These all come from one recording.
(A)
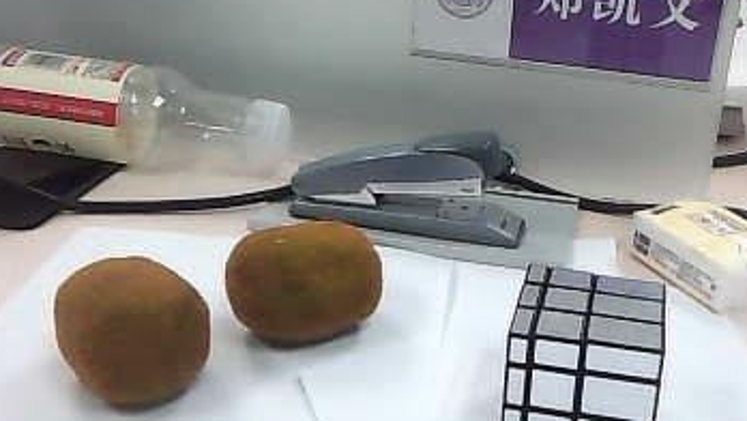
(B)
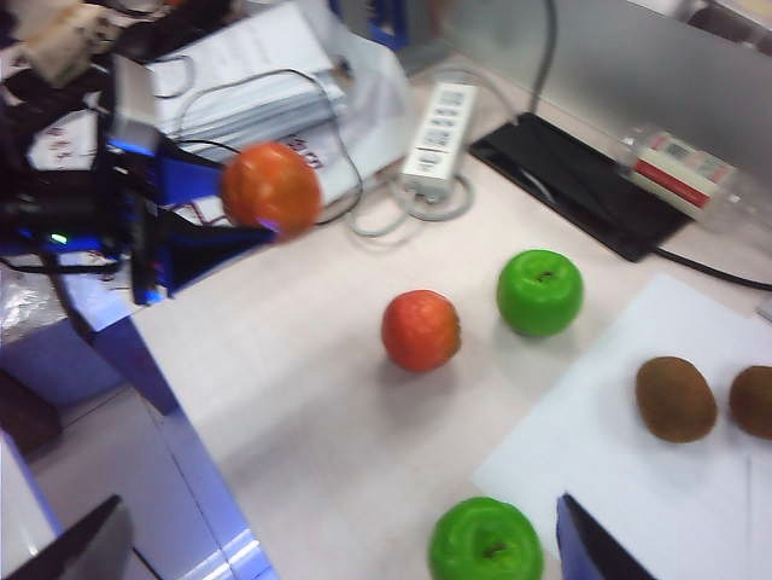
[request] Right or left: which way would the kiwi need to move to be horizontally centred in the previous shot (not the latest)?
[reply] right
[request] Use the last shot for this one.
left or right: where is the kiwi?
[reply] right
